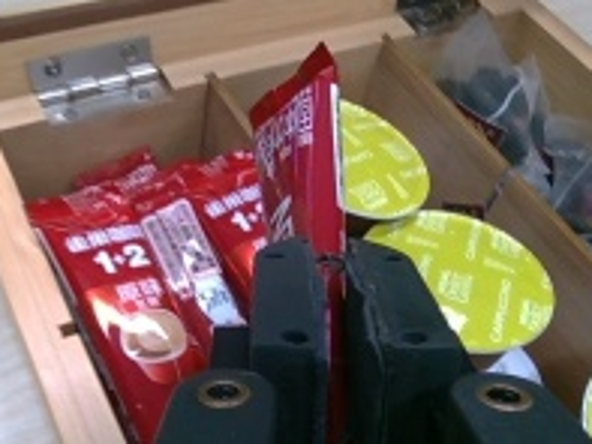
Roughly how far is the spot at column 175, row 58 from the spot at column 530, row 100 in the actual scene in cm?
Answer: 13.1 centimeters
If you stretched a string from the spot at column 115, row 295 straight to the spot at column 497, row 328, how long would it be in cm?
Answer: 9.4 centimeters
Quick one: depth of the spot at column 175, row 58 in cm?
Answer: 21.1 centimeters
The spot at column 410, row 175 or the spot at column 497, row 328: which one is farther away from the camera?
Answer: the spot at column 410, row 175
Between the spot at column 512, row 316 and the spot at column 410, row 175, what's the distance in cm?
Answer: 5.5 centimeters
